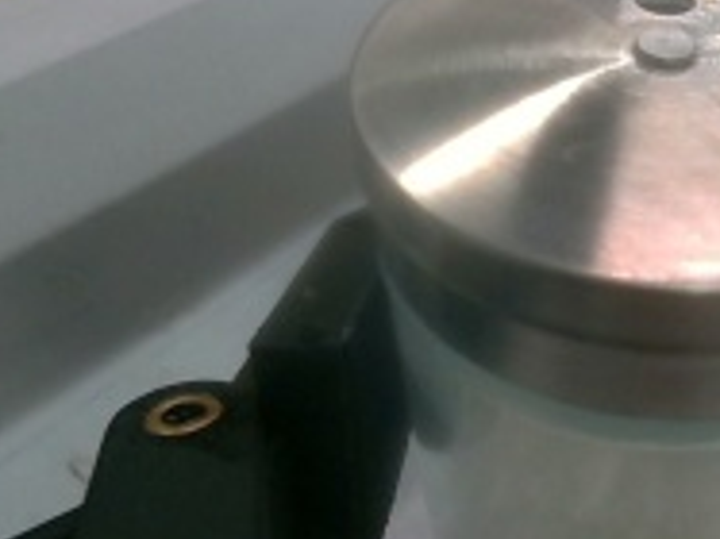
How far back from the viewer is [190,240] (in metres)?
0.237

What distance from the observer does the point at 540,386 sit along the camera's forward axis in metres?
0.051

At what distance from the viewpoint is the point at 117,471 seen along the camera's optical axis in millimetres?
68

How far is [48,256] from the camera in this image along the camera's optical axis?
24.1cm

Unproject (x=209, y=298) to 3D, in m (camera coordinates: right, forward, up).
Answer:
(-0.036, 0.221, -0.007)

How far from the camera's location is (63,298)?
0.750 ft

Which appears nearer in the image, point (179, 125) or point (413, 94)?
point (413, 94)

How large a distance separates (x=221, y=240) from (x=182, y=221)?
1.5cm

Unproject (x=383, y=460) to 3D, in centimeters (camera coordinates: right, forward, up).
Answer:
(0.3, 8.1, -1.8)

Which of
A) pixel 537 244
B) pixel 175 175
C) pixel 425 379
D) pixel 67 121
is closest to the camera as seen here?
pixel 537 244

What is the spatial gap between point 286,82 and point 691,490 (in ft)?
0.809

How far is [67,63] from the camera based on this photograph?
0.309 metres

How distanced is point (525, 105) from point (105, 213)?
21.3 cm

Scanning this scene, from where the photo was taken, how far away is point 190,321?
0.216 metres

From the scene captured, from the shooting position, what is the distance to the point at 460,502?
73 millimetres

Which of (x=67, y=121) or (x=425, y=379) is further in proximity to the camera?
(x=67, y=121)

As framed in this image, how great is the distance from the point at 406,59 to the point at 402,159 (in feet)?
0.036

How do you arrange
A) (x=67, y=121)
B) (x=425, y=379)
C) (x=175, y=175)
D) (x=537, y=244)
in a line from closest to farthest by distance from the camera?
(x=537, y=244) → (x=425, y=379) → (x=175, y=175) → (x=67, y=121)

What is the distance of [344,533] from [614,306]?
4.2 cm

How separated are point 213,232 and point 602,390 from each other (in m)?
0.198

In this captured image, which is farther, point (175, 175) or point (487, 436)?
point (175, 175)

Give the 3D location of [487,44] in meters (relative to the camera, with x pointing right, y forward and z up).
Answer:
(0.009, 0.057, 0.016)

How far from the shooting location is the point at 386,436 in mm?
83
